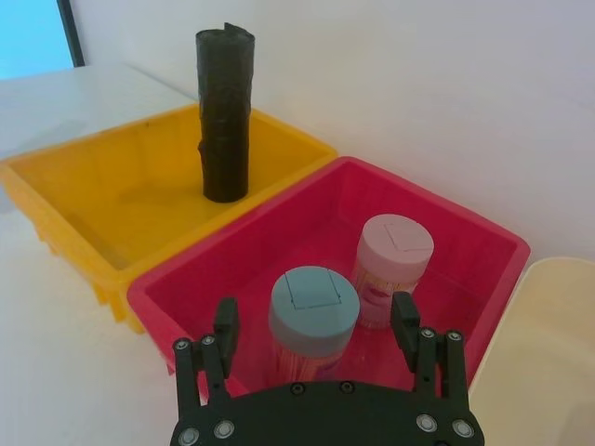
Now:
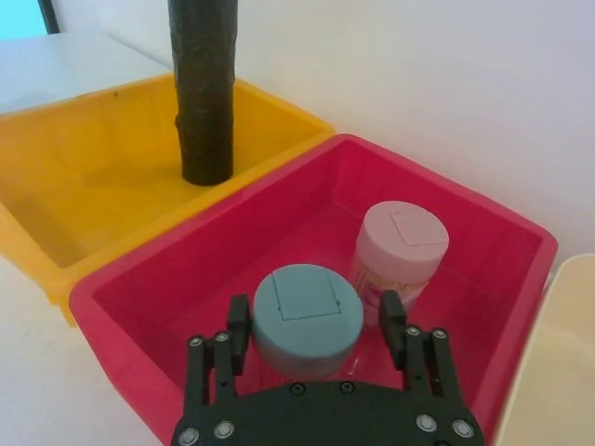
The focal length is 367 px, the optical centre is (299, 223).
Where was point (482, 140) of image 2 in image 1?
[467, 160]
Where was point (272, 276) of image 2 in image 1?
[285, 276]
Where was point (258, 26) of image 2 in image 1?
[269, 61]
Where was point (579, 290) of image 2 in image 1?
[550, 289]
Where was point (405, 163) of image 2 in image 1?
[399, 181]
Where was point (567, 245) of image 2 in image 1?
[545, 251]
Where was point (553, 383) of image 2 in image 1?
[530, 370]
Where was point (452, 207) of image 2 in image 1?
[440, 219]
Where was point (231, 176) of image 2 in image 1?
[246, 194]
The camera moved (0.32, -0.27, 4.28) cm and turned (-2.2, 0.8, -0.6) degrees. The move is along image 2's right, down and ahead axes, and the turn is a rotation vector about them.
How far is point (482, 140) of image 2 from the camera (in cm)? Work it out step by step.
In image 1: (467, 160)
Lens distortion: small
With the camera's turn undone = (467, 160) rotated by (2.2, -0.8, 0.6) degrees = (463, 148)
Shift in x = 463 - 482 = -19 px
Pixels from centre = 463 - 299 = 164 px
Depth = (focal length * move right - pixels from centre * move ahead) / shift = (367 * 0.32 - 164 * 4.28) / (-19) = (117.44 - 701.92) / (-19) = -584.48 / (-19) = 30.8 cm
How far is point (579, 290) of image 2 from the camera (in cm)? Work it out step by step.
In image 1: (550, 289)
Lens distortion: small
With the camera's turn undone = (550, 289) rotated by (2.2, -0.8, 0.6) degrees = (540, 277)
Shift in x = 540 - 579 = -39 px
Pixels from centre = 540 - 299 = 241 px
Depth = (focal length * move right - pixels from centre * move ahead) / shift = (367 * 0.32 - 241 * 4.28) / (-39) = (117.44 - 1031.48) / (-39) = -914.04 / (-39) = 23.4 cm
